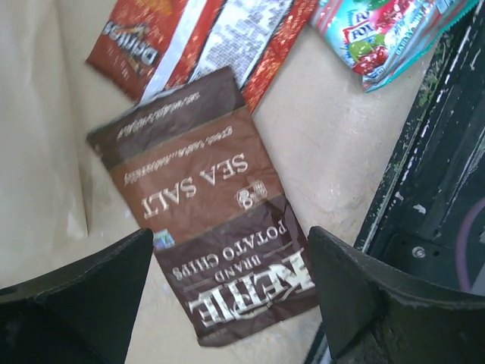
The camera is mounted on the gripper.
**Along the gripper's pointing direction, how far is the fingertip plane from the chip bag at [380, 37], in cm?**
Still 20.2 centimetres.

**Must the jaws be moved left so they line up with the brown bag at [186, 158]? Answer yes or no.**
yes

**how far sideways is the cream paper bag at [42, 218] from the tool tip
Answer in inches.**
Probably 7.1 inches to the left.

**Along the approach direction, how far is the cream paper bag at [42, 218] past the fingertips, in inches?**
3.1 inches from the fingertips.

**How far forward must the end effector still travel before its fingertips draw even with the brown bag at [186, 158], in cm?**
Close to 14.0 centimetres.

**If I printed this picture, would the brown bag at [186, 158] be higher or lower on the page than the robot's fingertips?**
In the picture, the brown bag at [186, 158] appears higher than the robot's fingertips.

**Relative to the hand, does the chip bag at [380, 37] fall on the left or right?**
Right, that's it.

